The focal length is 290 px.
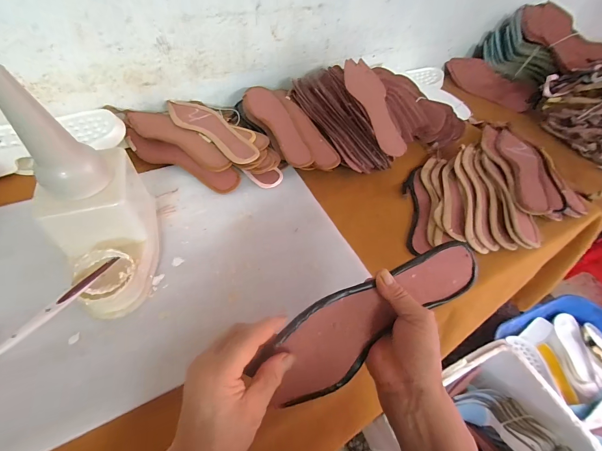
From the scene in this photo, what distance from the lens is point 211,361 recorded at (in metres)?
0.214

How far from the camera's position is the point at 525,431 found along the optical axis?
70.9 centimetres

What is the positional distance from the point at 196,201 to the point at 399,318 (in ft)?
1.239

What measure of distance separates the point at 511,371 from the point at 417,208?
0.627m

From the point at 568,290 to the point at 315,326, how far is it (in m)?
1.582

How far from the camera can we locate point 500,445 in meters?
0.759

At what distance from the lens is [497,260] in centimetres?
47.7

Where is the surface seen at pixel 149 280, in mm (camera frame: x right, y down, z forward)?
(-205, 75, 389)

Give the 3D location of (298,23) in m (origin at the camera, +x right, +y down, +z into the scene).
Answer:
(-0.006, -0.431, 0.610)

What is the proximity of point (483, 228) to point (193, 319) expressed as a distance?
469 millimetres

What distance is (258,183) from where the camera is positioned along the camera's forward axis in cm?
51.9

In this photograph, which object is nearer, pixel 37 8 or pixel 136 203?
pixel 136 203

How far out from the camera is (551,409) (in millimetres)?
712

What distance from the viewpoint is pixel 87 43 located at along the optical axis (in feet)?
1.572

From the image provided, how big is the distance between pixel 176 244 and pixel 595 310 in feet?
4.438

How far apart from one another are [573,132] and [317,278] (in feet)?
2.562

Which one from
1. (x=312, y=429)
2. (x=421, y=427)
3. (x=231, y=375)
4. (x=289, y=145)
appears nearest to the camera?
(x=231, y=375)

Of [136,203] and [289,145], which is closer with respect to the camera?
[136,203]

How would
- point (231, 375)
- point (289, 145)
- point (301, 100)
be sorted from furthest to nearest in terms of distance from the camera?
point (301, 100)
point (289, 145)
point (231, 375)

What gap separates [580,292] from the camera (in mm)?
1256

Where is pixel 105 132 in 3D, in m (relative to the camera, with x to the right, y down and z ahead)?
(-0.355, -0.169, 0.520)

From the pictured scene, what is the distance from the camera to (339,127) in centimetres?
57.0

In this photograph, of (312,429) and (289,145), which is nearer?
(312,429)
